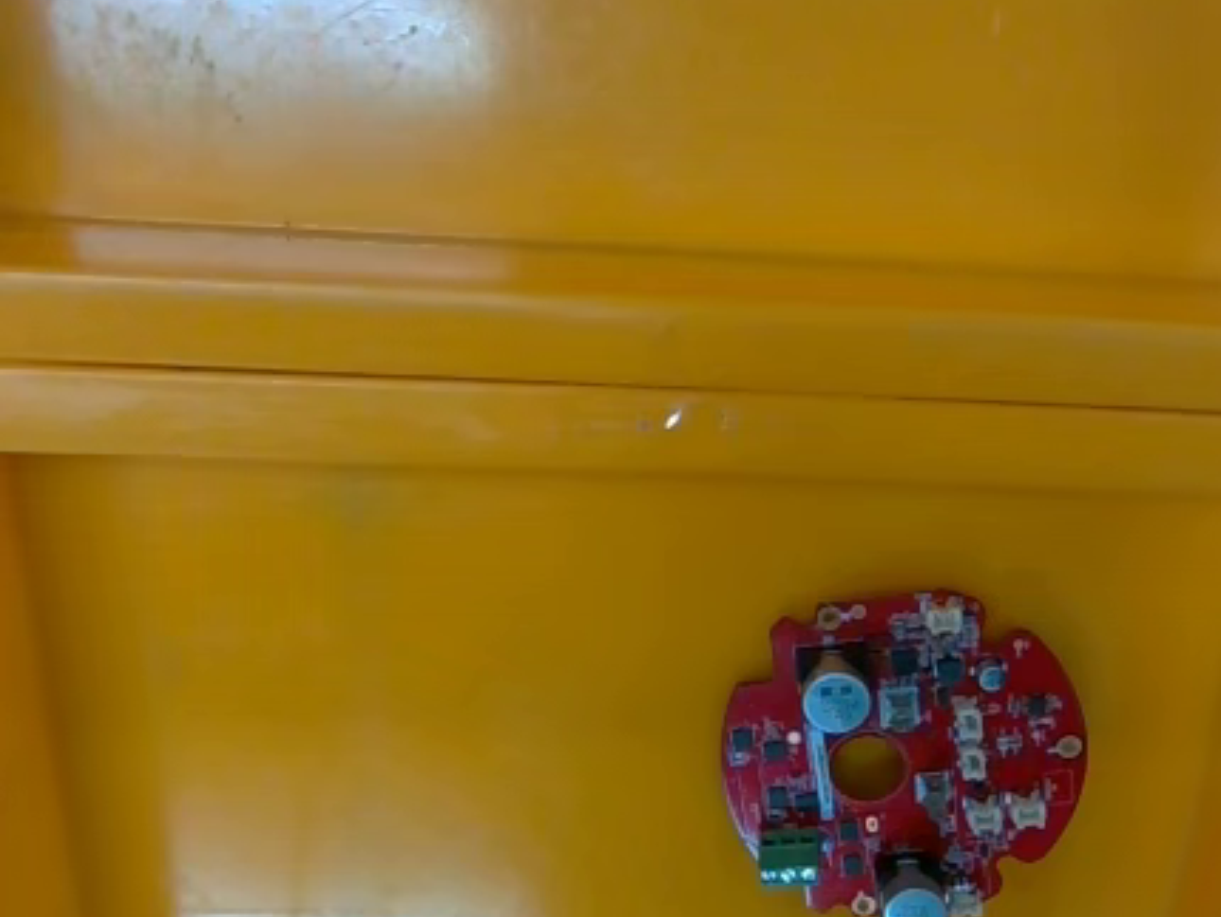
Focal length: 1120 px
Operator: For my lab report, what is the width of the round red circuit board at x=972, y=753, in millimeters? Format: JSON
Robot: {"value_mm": 88}
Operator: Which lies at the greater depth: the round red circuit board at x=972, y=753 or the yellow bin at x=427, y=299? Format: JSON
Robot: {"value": "round red circuit board"}
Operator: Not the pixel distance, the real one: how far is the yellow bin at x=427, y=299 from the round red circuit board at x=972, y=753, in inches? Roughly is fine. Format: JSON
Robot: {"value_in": 7}
